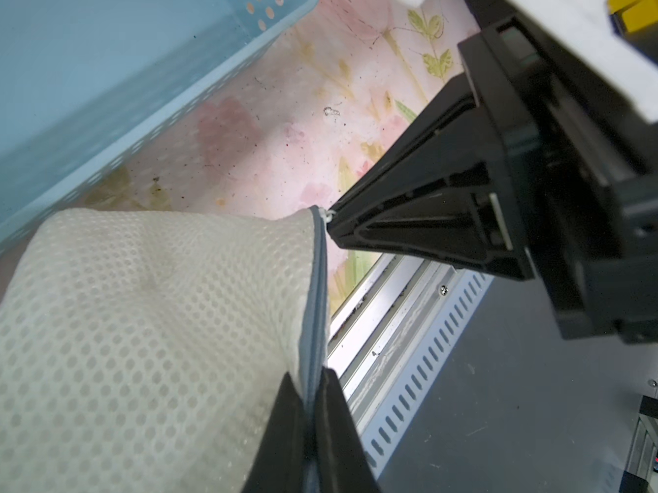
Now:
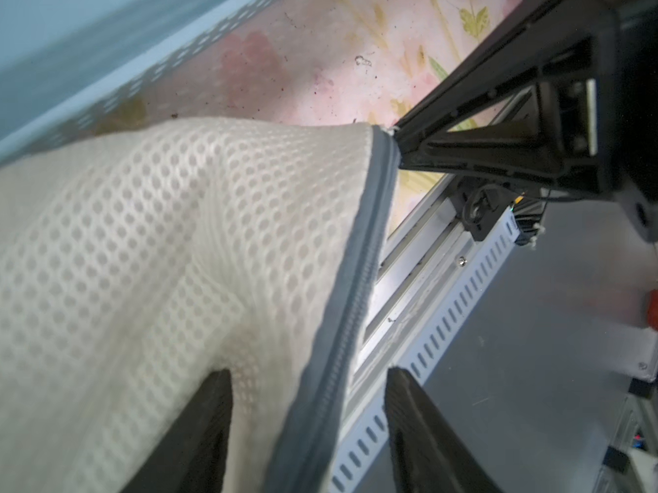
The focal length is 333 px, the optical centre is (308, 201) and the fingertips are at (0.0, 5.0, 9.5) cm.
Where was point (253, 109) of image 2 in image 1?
[229, 166]
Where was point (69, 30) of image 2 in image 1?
[61, 115]
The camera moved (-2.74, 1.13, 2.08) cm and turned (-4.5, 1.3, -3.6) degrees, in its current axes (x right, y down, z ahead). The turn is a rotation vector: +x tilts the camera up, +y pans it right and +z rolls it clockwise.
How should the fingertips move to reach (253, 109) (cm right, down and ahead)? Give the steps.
Match in image 1: (229, 166)
Lens distortion: small
Corrected for the turn = (229, 166) rotated by (4.5, -1.3, 3.6) degrees = (223, 134)
Disparity in x = 223 - 253 = -30 px
Pixels from centre = 223 - 308 = -85 px
Depth = (focal length * move right - pixels from centre * move ahead) / disparity = (333 * (-2.74) - (-85) * 2.08) / (-30) = (-912.42 - (-176.8)) / (-30) = -735.62 / (-30) = 24.5 cm
Right of the camera ≈ -4.0 cm
Down from the camera ≈ -6.4 cm
From the fingertips = (right, down, depth) - fingertips = (-4.0, -6.4, 24.5) - (0.0, 5.0, 9.5) = (-4.0, -11.4, 15.0) cm
Between the fingers? no
